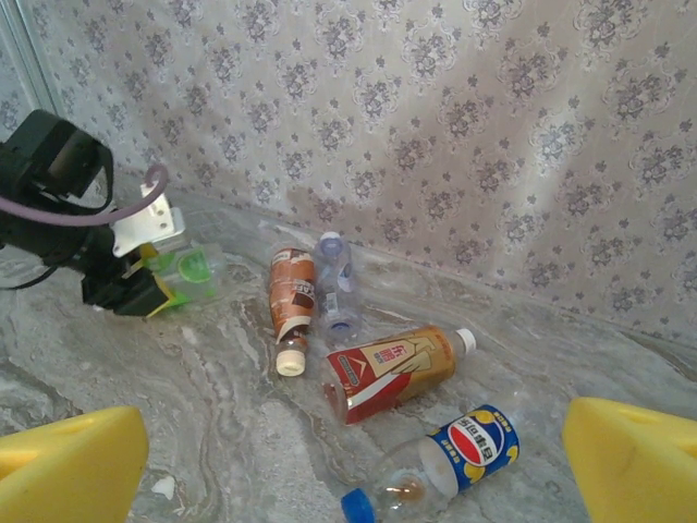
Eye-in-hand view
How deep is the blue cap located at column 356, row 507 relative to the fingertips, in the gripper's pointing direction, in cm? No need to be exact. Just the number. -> 16
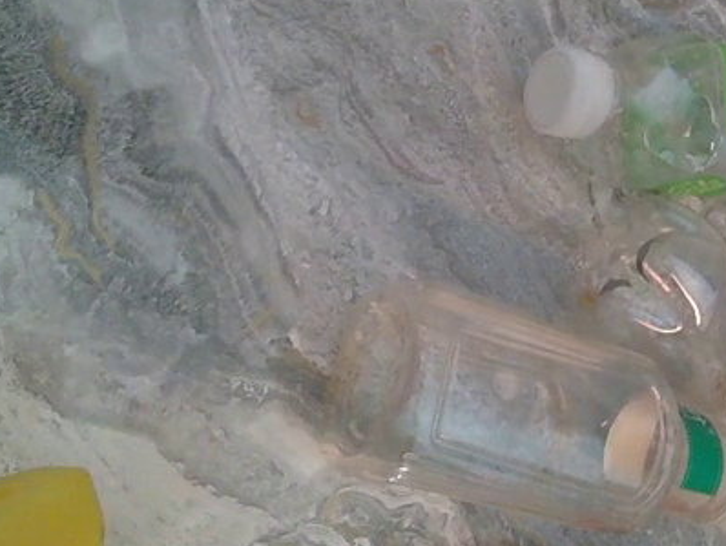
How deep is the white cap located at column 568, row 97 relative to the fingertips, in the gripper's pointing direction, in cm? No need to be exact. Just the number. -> 18
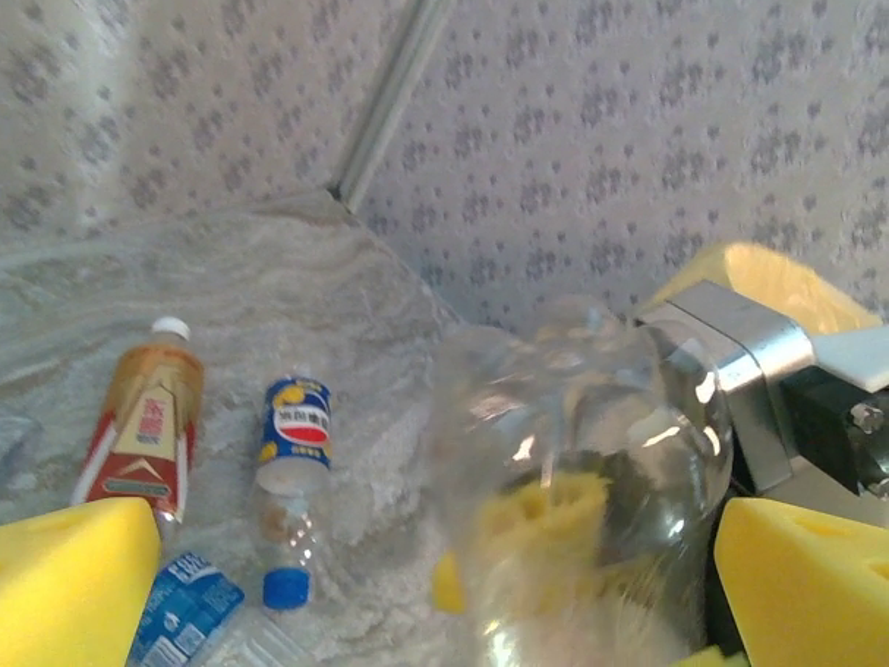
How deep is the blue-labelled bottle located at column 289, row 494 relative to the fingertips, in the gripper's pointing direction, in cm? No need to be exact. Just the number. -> 28
